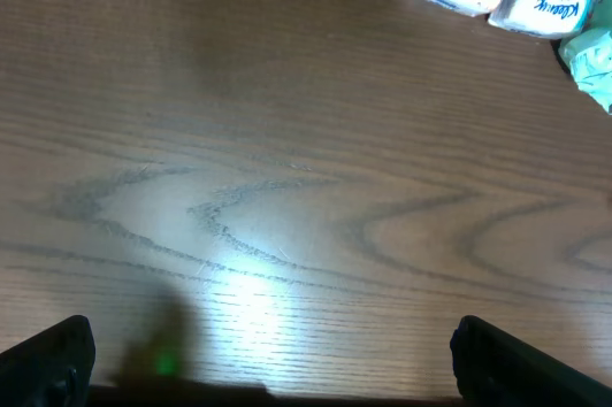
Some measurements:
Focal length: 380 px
> In image space from the wrist cam, does the gripper go up or down toward the teal packet?
(1) up
(2) down
1
> What lateral offset separates the teal packet from the gripper's fingertips?
(1) 219 mm to the right
(2) 219 mm to the left
1
> depth from camera for the teal packet
(1) 467 mm
(2) 130 mm
(3) 246 mm
3
